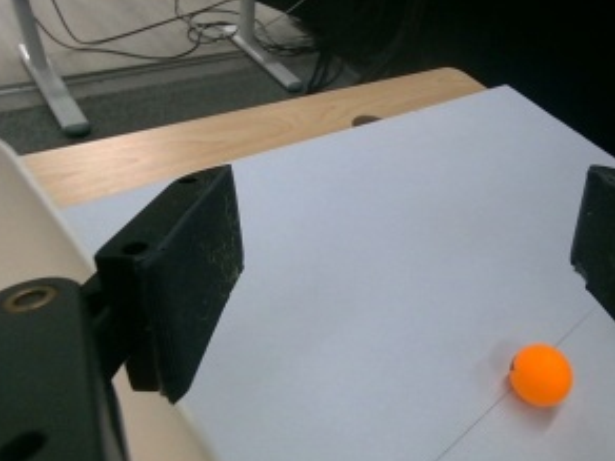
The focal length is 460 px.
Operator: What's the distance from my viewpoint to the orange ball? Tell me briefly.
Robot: Depth: 29.5 cm.
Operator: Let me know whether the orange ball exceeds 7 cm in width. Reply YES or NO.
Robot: NO
